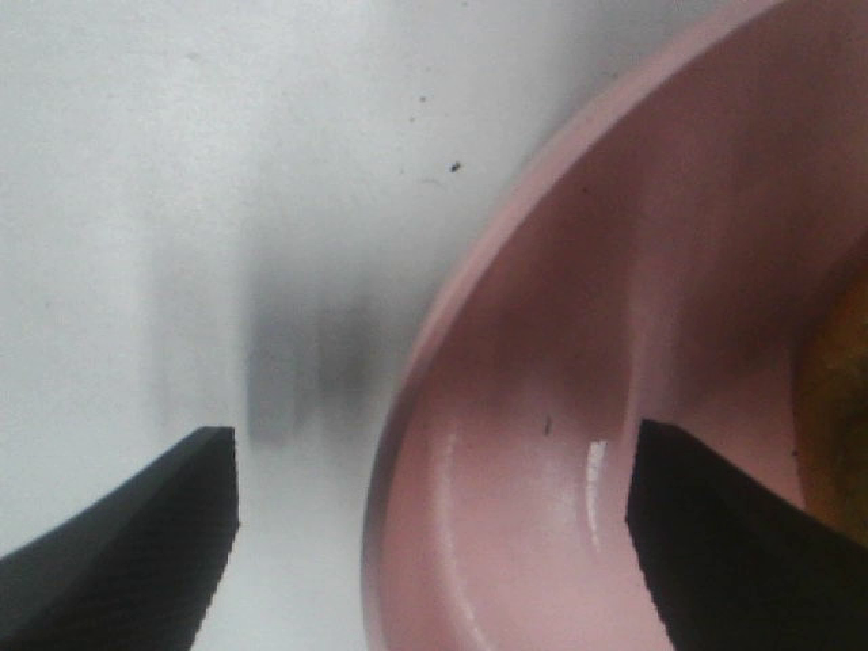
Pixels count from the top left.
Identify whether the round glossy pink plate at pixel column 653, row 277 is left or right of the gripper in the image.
Right.
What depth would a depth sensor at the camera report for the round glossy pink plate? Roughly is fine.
124 millimeters.
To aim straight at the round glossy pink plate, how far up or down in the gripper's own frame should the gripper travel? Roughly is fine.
Up 32 millimeters.
